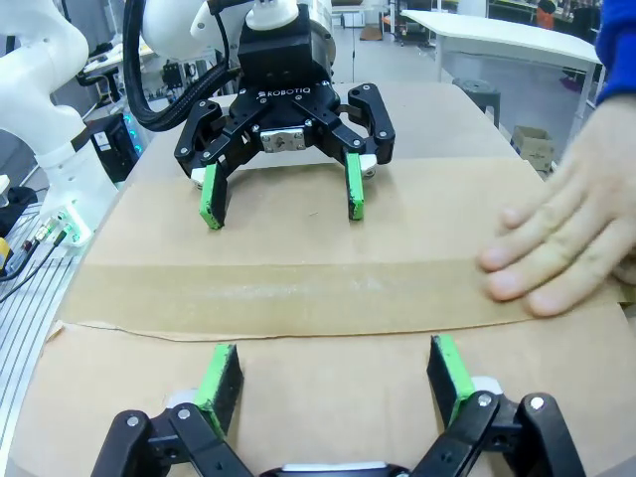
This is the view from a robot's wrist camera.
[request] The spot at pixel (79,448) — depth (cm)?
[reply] Approximately 11.5 cm
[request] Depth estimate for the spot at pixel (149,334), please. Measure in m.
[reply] Approximately 0.177 m
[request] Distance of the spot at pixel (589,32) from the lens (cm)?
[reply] Approximately 266.9 cm
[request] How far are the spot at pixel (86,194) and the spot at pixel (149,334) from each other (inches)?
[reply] Approximately 20.2 in
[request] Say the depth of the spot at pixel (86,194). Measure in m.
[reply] Approximately 0.549 m
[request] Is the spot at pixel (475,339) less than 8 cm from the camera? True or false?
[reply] False
